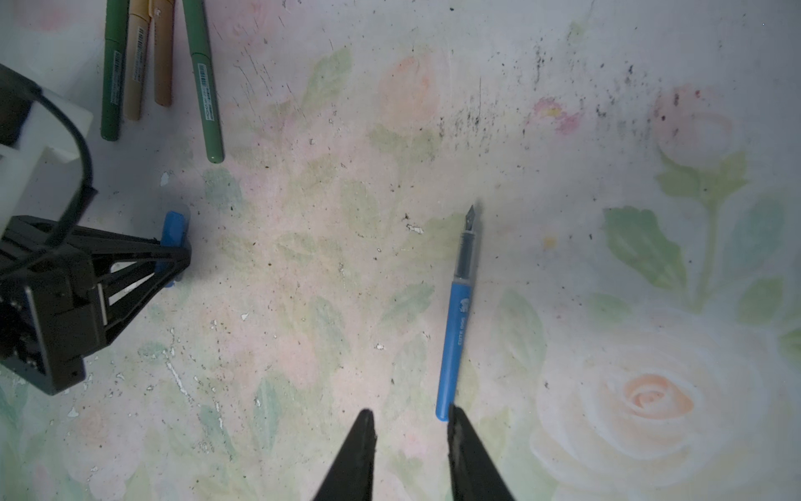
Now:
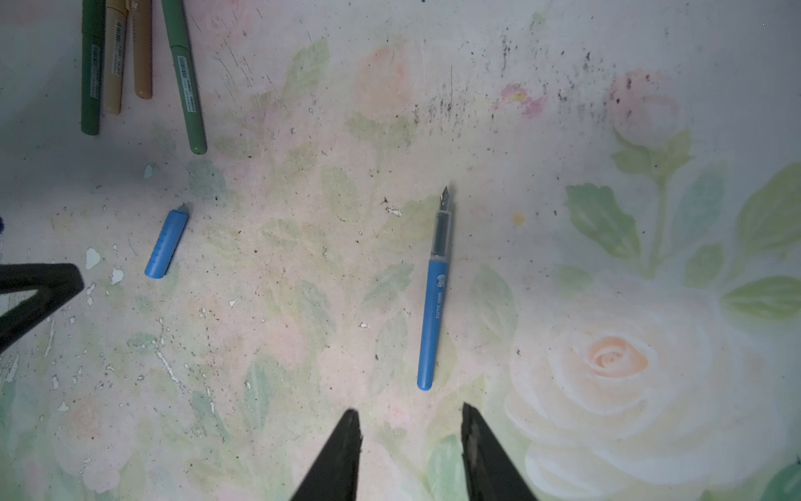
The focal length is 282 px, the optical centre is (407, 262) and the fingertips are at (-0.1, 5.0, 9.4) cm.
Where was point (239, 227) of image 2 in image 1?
[253, 239]
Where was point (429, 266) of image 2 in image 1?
[452, 289]
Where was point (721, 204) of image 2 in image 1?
[781, 234]
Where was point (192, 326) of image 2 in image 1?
[202, 338]
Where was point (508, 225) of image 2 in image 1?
[538, 248]
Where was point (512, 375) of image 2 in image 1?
[539, 409]
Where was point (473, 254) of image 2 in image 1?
[499, 277]
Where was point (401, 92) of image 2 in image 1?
[425, 104]
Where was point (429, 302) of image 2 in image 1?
[451, 327]
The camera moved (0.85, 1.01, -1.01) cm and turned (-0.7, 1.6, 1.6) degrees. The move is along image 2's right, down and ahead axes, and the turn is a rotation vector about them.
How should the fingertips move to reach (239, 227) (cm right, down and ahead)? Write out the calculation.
Same point in image 1: (253, 239)
Lens distortion: small, but non-square pixels can throw off triangulation
Depth by eye ≈ 22.7 cm
Right of the camera ≈ -13.6 cm
Down from the camera ≈ -2.6 cm
Offset = (right, down, depth) - fingertips = (-13.6, -2.6, 22.7) - (-0.1, 5.0, 9.4) = (-13.5, -7.6, 13.3) cm
Between the fingers? no
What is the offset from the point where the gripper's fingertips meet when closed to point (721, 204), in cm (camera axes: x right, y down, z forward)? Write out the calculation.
Same point in image 1: (781, 234)
Lens distortion: small
Without the rotation = (781, 234) rotated by (0.7, -1.6, -1.6) degrees = (760, 222)
Shift in x = 760 - 721 = 39 px
Pixels from centre = 760 - 407 = 353 px
Depth = (focal length * move right - pixels from centre * move ahead) / shift = (282 * 0.85 - 353 * (-1.01)) / 39 = (239.7 - (-356.53)) / 39 = 596.23 / 39 = 15.3 cm
Right of the camera ≈ 17.1 cm
Down from the camera ≈ -3.0 cm
Offset = (right, down, depth) - fingertips = (17.1, -3.0, 15.3) - (-0.1, 5.0, 9.4) = (17.2, -8.0, 5.9) cm
Between the fingers? no
